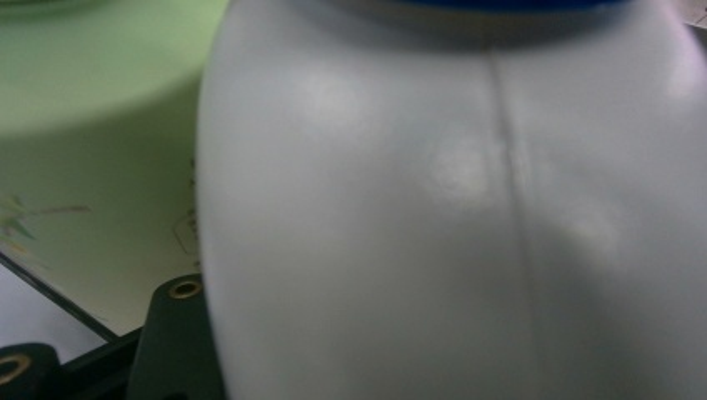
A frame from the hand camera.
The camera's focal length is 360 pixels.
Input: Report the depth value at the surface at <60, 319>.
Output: It's 8.5 inches away.
